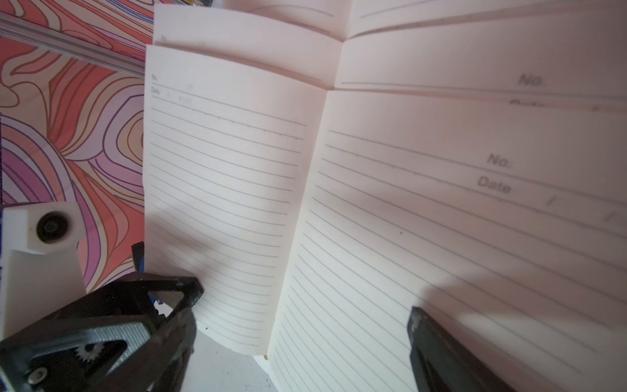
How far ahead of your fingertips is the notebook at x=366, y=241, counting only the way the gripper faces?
0.039 meters
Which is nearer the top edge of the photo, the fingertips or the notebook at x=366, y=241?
the notebook at x=366, y=241
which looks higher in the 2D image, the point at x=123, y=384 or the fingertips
the fingertips
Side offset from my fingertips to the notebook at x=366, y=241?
right: 0.035 meters
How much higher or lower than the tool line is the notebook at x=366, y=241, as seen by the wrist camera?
up: 0.010 meters
